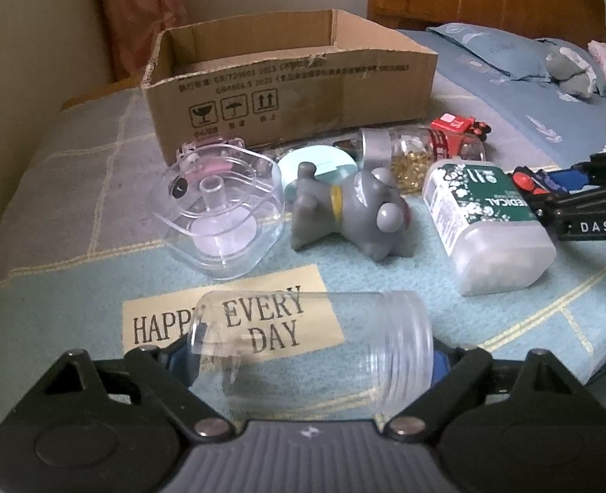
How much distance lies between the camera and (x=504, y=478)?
37mm

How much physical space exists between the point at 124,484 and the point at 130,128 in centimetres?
34.8

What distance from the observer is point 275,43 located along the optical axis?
41.3cm

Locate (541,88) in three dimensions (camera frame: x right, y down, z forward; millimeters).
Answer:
(739, -497, 752)

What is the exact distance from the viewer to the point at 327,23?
41.0cm

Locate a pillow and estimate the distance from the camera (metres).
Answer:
(501, 53), 0.788 metres

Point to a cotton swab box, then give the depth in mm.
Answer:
[483,218], 162 mm

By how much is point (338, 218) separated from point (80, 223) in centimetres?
19.6

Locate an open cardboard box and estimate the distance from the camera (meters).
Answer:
(287, 84), 0.232 meters

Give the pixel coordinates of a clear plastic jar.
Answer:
(313,352)

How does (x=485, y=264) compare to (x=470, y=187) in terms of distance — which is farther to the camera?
(x=470, y=187)

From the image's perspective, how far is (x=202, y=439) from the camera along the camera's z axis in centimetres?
5.4

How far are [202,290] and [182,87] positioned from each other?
140 millimetres

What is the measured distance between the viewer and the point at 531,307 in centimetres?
17.3

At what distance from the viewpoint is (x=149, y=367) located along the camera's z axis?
84 millimetres

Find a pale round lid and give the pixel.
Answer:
[321,170]

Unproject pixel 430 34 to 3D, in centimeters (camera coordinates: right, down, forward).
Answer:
(46.7, -79.1, 98.9)

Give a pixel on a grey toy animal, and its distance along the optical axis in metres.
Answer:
(354, 214), 0.179 metres

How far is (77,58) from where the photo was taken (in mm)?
526

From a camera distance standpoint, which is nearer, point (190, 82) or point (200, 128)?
point (190, 82)

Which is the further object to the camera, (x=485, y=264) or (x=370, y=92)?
(x=370, y=92)

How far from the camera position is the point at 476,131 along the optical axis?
0.250m

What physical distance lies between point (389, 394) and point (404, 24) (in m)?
1.297
